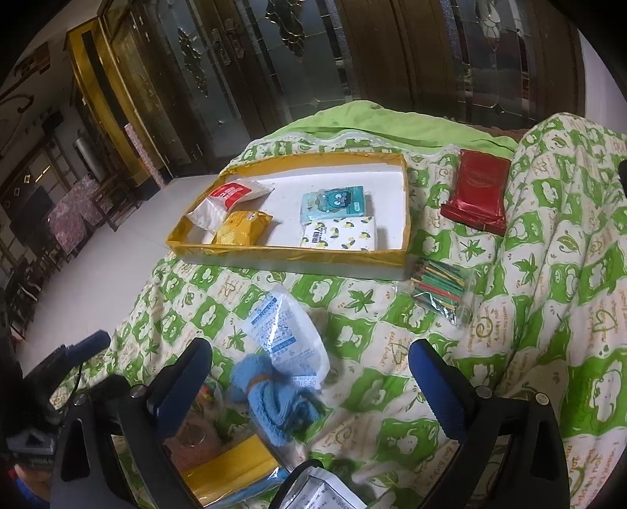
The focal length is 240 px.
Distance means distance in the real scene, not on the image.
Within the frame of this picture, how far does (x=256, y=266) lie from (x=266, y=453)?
186 mm

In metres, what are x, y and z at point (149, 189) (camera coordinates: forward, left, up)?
(2.148, 1.792, 0.903)

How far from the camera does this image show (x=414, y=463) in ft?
0.336

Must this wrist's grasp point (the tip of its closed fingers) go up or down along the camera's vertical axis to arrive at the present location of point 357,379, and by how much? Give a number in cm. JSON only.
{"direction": "down", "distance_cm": 4.7}

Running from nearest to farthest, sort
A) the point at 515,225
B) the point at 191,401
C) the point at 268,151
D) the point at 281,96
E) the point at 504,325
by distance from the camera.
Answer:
the point at 191,401
the point at 504,325
the point at 515,225
the point at 268,151
the point at 281,96

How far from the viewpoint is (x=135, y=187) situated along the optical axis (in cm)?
205.0

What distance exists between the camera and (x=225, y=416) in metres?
0.172

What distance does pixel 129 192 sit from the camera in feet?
6.734

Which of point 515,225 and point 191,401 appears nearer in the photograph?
point 191,401

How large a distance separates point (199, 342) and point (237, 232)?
19.4cm

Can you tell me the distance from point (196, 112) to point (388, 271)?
1921 mm

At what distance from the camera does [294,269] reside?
9.47 inches

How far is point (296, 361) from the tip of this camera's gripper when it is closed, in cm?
5.5

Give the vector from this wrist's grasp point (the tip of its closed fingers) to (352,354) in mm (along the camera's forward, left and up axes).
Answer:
(53, -32, -31)

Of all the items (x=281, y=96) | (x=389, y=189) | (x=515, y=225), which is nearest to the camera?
(x=515, y=225)

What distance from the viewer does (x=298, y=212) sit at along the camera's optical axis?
311mm

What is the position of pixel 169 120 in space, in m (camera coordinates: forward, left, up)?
(1.590, 1.267, 1.349)

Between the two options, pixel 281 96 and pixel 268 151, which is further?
pixel 281 96

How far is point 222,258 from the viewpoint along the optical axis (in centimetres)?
26.0

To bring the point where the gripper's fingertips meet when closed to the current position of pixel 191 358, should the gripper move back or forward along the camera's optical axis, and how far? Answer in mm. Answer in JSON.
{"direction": "back", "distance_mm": 41}

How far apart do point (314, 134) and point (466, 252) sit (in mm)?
335

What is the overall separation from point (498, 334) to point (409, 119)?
16.20 inches

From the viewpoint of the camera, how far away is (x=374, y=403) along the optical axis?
0.153m

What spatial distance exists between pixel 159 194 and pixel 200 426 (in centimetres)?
266.8

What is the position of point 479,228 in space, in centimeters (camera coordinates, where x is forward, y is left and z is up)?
(21.3, -18.5, 4.5)

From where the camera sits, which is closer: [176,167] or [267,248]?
[267,248]

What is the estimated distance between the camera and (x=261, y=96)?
3.546 feet
